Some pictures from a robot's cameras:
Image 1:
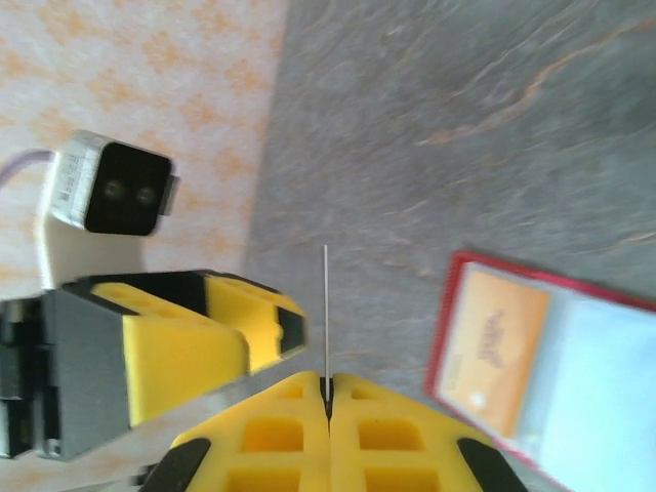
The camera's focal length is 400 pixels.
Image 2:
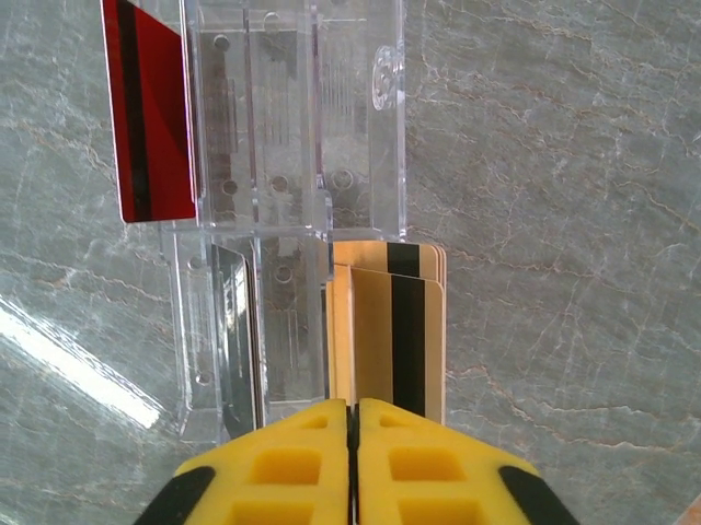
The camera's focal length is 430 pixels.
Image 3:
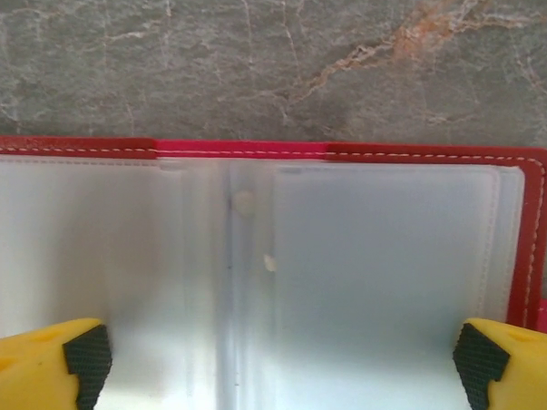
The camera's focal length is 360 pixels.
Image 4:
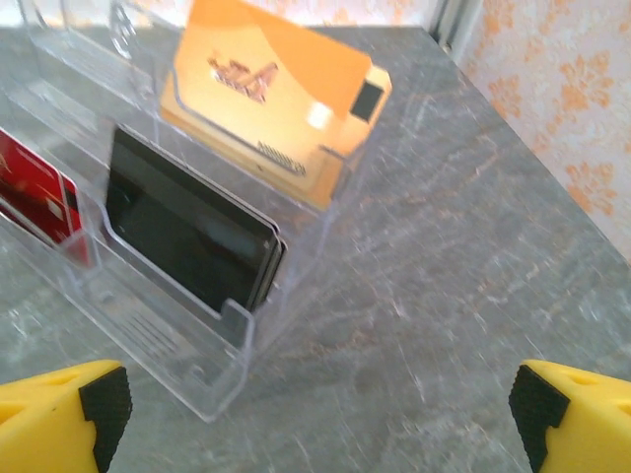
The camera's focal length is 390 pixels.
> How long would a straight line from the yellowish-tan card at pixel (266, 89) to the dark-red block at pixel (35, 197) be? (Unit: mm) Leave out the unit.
132
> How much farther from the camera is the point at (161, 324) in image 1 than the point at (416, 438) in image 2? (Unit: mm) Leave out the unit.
56
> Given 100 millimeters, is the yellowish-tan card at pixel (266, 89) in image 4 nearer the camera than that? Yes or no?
No
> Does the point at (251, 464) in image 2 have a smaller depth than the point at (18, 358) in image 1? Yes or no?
Yes
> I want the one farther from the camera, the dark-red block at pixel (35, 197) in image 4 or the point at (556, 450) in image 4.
dark-red block at pixel (35, 197) in image 4
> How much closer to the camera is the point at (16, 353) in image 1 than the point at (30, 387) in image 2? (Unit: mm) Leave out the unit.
76
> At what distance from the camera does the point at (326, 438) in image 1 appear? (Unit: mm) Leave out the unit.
63
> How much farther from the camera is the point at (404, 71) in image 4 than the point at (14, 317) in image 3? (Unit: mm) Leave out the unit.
278
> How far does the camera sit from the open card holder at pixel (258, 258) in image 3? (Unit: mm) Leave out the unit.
89
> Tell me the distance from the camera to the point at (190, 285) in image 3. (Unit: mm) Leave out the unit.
91
